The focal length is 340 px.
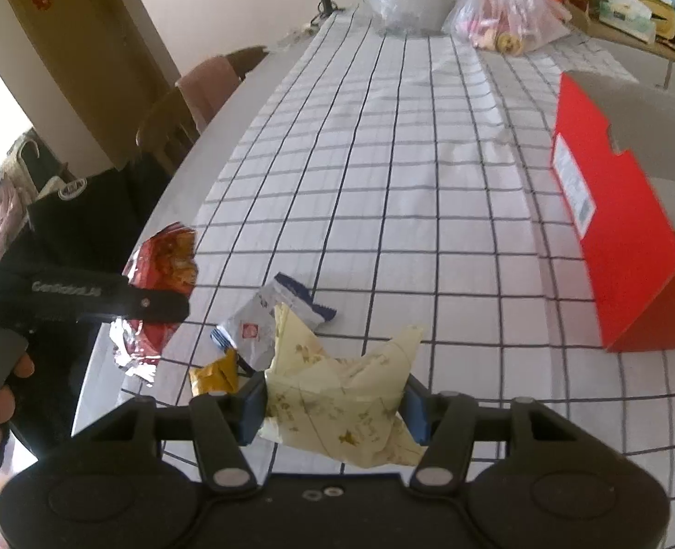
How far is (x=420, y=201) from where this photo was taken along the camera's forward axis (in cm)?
29.7

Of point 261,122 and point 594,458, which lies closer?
point 594,458

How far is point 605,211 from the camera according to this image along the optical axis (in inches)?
7.11

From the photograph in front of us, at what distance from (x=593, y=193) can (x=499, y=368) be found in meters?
0.149

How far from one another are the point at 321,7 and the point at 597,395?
102.7cm

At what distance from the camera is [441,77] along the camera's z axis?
1.413ft

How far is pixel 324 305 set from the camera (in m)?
0.259

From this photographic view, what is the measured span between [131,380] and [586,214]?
1.343 ft

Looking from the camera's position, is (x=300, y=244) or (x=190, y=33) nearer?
(x=300, y=244)

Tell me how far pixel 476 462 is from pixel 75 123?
7.547ft

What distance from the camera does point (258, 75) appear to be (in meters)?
0.622

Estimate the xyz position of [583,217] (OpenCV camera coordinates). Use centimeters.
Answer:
(19.5, -4.9, 22.0)

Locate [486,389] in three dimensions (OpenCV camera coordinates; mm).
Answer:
(94, 71, 193)

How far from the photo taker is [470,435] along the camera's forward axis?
67mm

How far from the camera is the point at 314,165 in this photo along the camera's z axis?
366mm

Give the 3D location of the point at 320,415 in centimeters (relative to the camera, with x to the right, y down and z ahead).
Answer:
(-0.6, 4.9, 11.4)

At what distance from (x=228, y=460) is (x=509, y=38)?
669mm

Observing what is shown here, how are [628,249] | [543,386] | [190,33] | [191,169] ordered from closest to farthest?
[628,249] < [543,386] < [191,169] < [190,33]

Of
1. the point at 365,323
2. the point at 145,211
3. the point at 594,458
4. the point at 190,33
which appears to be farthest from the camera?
the point at 190,33

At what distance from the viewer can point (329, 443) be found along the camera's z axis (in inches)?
4.46

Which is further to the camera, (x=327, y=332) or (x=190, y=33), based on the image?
(x=190, y=33)

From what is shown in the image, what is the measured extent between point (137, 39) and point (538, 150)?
278.1cm

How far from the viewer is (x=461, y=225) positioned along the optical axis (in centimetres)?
27.1
